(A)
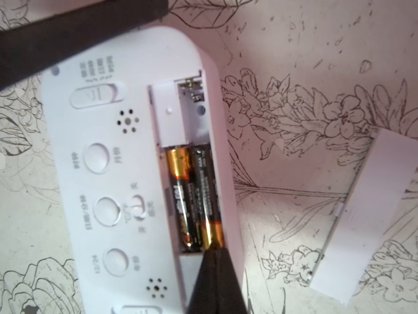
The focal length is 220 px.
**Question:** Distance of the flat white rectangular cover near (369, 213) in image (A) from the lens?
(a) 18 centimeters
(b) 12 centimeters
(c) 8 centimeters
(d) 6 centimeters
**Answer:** b

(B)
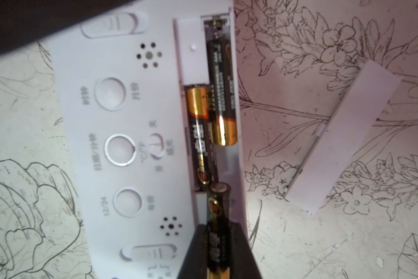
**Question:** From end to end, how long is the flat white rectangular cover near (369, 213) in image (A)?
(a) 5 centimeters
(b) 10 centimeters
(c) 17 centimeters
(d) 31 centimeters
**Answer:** b

